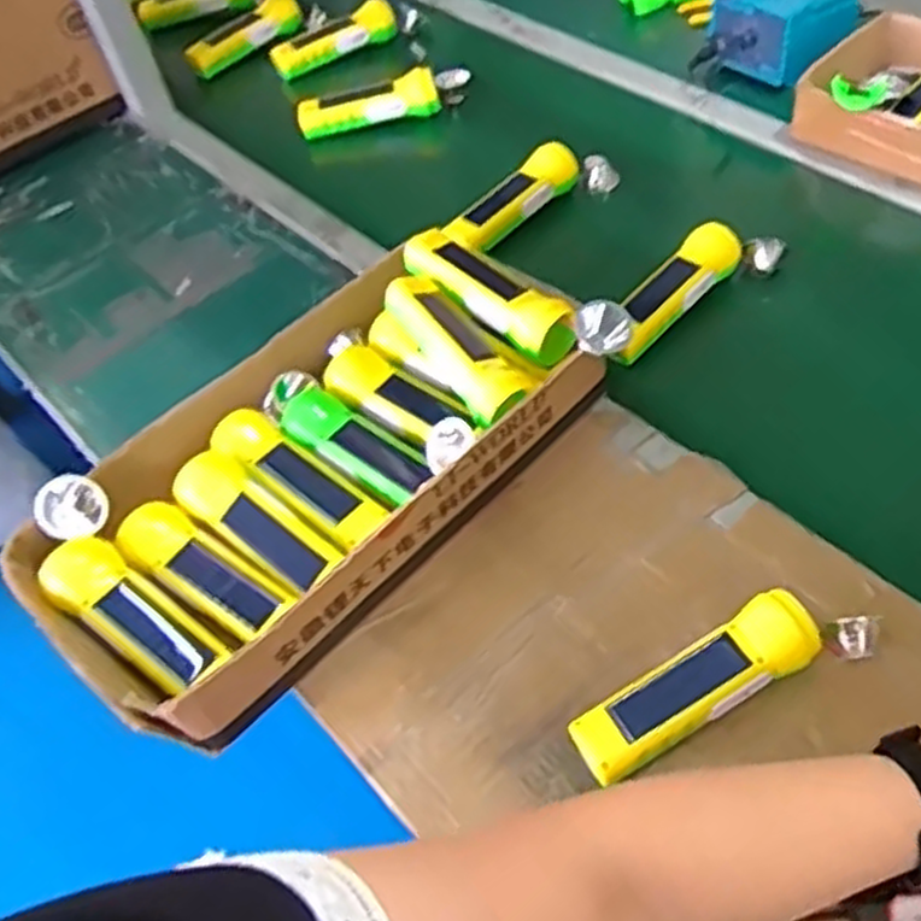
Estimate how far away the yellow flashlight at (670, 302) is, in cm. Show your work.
Edges: (737, 234), (613, 359)
Physical span: about 15.8 cm
Span in pixels = sqrt((737 - 613)^2 + (359 - 234)^2) = 176 px
Focal length: about 900 px
Distance = focal length * physical span / span in pixels = 900 * 15.8 / 176 = 80.8 cm
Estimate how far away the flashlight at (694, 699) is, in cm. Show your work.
Edges: (583, 760), (809, 611)
Physical span: about 17.2 cm
Span in pixels = sqrt((809 - 583)^2 + (760 - 611)^2) = 271 px
Distance = focal length * physical span / span in pixels = 900 * 17.2 / 271 = 57.1 cm
